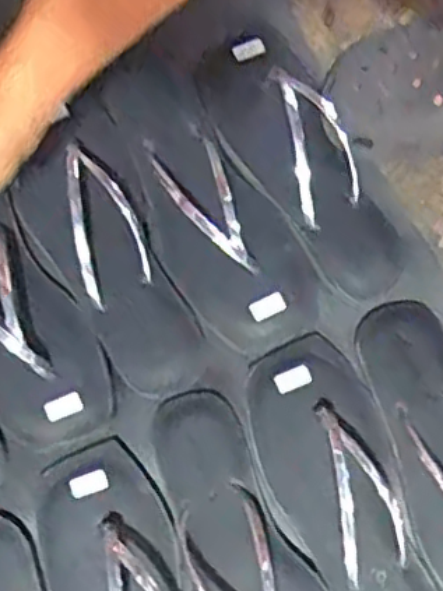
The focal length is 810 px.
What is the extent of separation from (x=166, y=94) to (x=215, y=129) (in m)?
0.045

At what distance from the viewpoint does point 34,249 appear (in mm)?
606

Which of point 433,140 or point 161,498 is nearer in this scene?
point 161,498

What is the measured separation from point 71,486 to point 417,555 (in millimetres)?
240

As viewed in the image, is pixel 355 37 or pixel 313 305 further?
pixel 355 37

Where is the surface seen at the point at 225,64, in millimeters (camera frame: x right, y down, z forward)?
(4, -177, 651)

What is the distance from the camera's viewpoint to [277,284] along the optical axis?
607 millimetres

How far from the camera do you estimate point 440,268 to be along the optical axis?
612mm

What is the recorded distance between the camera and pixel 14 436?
1.922 ft

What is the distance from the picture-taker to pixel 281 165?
65.0 centimetres

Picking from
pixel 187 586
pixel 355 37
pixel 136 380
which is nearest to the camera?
pixel 187 586

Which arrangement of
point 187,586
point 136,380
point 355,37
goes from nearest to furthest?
point 187,586 → point 136,380 → point 355,37

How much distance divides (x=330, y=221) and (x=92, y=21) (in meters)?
0.231

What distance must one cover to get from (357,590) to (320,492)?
70 mm

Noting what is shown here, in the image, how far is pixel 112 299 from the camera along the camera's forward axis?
1.948 feet

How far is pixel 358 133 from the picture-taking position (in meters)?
0.613

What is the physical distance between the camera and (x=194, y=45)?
0.653m

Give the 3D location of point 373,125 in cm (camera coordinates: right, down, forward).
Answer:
(11.5, -12.7, 61.7)

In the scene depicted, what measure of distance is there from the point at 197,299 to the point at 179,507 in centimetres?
15.2

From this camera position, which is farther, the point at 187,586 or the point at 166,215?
the point at 166,215

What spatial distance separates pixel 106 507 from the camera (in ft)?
1.821

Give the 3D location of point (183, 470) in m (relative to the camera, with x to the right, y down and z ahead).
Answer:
(-0.027, 0.123, 0.567)

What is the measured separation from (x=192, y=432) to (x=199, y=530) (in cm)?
7.0
